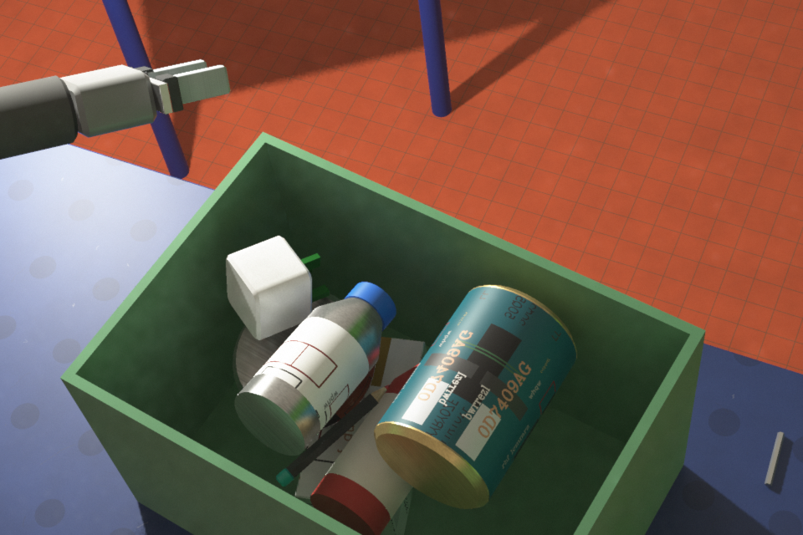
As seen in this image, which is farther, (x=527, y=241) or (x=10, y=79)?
(x=10, y=79)

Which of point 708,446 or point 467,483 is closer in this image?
point 467,483

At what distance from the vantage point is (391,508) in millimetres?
797

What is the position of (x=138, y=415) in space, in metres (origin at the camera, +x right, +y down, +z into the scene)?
(-0.145, 0.082, 0.765)

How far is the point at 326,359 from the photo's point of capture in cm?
77.9

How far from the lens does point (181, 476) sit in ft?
2.64

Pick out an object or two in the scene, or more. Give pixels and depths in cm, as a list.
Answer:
- can (476,396): 74.9 cm

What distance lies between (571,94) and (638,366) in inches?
46.70

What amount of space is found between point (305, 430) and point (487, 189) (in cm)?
115.1

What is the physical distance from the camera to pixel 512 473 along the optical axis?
0.91 meters

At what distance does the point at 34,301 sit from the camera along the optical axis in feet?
3.35

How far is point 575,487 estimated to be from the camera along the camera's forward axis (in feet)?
2.94

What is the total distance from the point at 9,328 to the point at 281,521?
1.144ft

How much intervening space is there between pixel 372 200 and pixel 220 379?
18.6 cm

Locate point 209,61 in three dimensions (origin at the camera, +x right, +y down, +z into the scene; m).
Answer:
(-0.285, -0.306, 2.064)

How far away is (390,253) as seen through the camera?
0.89 m

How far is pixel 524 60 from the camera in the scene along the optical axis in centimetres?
200.5

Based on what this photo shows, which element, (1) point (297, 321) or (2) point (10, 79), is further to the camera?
(2) point (10, 79)
